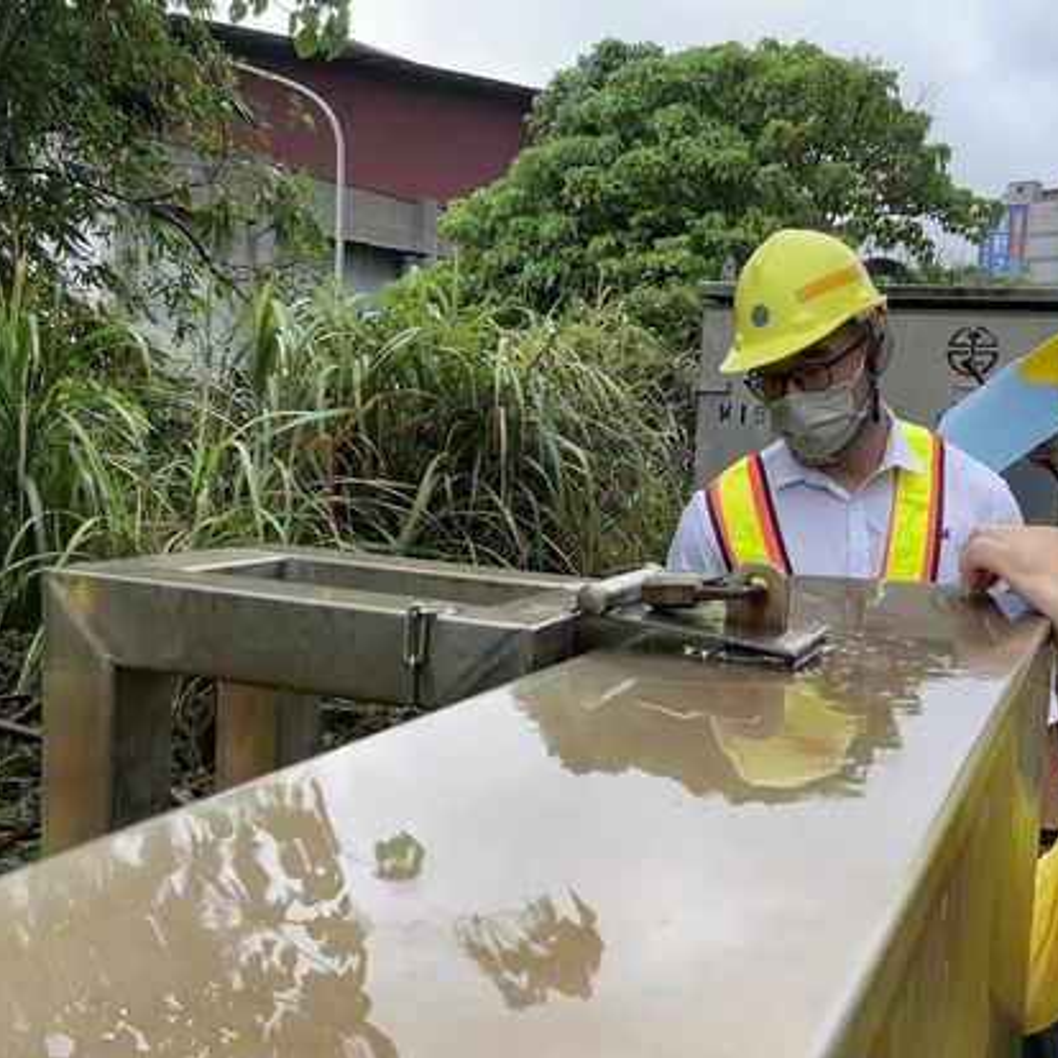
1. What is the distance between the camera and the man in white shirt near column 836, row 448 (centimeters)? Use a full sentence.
The z-distance from the camera to the man in white shirt near column 836, row 448 is 254.8 cm.
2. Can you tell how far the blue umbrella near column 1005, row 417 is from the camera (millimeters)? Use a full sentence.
The z-distance from the camera to the blue umbrella near column 1005, row 417 is 3159 mm.
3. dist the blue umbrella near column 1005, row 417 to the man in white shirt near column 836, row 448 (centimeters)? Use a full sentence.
The actual distance between the blue umbrella near column 1005, row 417 and the man in white shirt near column 836, row 448 is close to 70.0 cm.
